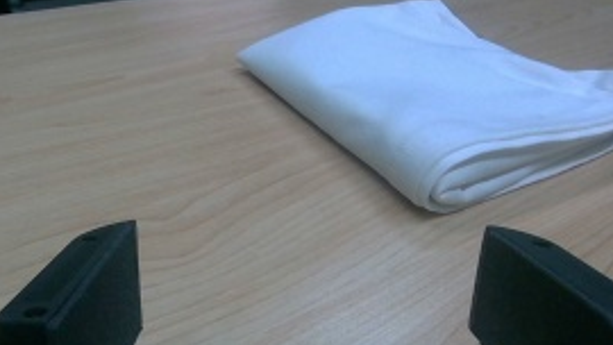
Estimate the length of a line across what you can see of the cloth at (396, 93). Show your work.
Physical span ≈ 20.6 cm
Endpoints: (251, 46), (592, 156)
Span in the image = √((592 − 251)² + (156 − 46)²) = 358 px
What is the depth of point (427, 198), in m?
0.201
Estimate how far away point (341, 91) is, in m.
0.256
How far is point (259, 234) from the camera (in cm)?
20.0
